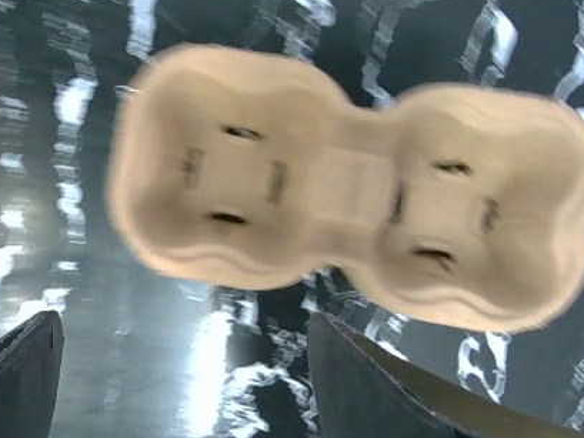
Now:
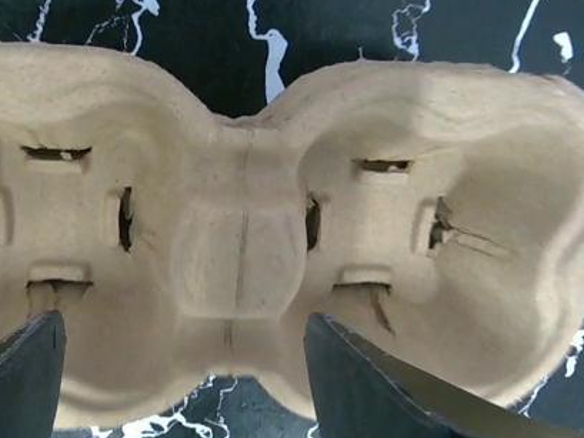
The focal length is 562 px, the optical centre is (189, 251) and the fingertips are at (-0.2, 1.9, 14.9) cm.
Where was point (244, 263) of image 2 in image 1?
[356, 187]
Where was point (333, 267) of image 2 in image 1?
[411, 235]
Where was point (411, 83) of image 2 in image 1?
[469, 95]
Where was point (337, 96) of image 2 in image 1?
[424, 98]
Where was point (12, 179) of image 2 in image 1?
[214, 145]
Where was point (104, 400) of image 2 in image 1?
[253, 267]
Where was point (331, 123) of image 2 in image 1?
[419, 114]
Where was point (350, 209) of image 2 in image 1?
[426, 196]
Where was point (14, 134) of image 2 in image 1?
[227, 111]
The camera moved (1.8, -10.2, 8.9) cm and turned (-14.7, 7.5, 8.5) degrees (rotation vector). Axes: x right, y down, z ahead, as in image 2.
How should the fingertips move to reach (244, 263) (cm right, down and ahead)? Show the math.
Same point in image 1: (356, 187)
Lens distortion: small
Corrected for the turn = (356, 187) rotated by (14.7, -7.5, -8.5) degrees = (265, 17)
Disparity in y = 17 - 263 = -246 px
Pixels from centre = 17 - 251 = -234 px
Depth = (focal length * move down - pixels from centre * move ahead) / disparity = (562 * (-10.2) - (-234) * 8.9) / (-246) = (-5732.4 - (-2082.6)) / (-246) = -3649.8 / (-246) = 14.8 cm
Right of the camera = (x - centre x) * depth / focal length = (244 - 189) * 14.8 / 562 = 1.4 cm
Down from the camera = (y - centre y) * depth / focal length = (263 - 251) * 14.8 / 562 = 0.3 cm
From the fingertips = (right, down, depth) - fingertips = (1.4, 0.3, 14.8) - (-0.2, 1.9, 14.9) = (1.6, -1.6, -0.1) cm
Between the fingers? maybe
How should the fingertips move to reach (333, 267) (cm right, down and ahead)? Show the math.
Same point in image 1: (411, 235)
Lens distortion: small
Corrected for the turn = (411, 235) rotated by (14.7, -7.5, -8.5) degrees = (322, 62)
Disparity in y = 62 - 267 = -205 px
Pixels from centre = 62 - 251 = -189 px
Depth = (focal length * move down - pixels from centre * move ahead) / disparity = (562 * (-10.2) - (-189) * 8.9) / (-205) = (-5732.4 - (-1682.1)) / (-205) = -4050.3 / (-205) = 19.8 cm
Right of the camera = (x - centre x) * depth / focal length = (333 - 189) * 19.8 / 562 = 5.1 cm
Down from the camera = (y - centre y) * depth / focal length = (267 - 251) * 19.8 / 562 = 0.6 cm
From the fingertips = (right, down, depth) - fingertips = (5.1, 0.6, 19.8) - (-0.2, 1.9, 14.9) = (5.3, -1.3, 4.9) cm
Between the fingers? no
